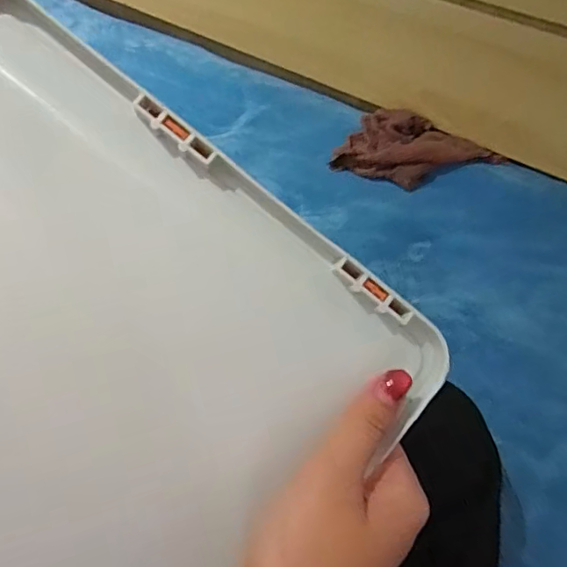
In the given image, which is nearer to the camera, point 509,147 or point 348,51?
point 509,147

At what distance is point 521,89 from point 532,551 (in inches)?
21.78

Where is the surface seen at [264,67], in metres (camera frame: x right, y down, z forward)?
(-0.033, -0.377, 0.897)

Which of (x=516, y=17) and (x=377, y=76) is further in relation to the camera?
(x=377, y=76)

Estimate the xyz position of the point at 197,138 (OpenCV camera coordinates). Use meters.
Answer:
(-0.036, -0.061, 0.217)

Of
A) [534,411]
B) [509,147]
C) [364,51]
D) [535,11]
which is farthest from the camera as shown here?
[364,51]

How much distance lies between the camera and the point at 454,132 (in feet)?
2.47

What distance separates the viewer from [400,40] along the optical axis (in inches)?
29.51

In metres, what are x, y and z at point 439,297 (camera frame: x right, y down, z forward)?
(0.190, 0.018, 0.629)

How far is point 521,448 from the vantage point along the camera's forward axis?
51.1cm

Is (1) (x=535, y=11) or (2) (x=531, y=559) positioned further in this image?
(1) (x=535, y=11)

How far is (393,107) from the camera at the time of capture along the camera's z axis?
0.79 m

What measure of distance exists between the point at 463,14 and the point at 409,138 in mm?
170

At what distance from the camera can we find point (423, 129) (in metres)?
0.74

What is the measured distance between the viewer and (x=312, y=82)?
0.86m

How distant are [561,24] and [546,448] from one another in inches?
19.72

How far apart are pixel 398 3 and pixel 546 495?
64.6cm

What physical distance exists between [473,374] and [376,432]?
15.60 inches

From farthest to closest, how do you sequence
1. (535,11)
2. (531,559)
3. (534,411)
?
(535,11), (534,411), (531,559)

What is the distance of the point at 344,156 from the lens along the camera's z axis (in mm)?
729

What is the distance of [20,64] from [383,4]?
0.65m

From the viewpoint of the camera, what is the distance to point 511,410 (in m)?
0.54

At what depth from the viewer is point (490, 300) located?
62.1cm
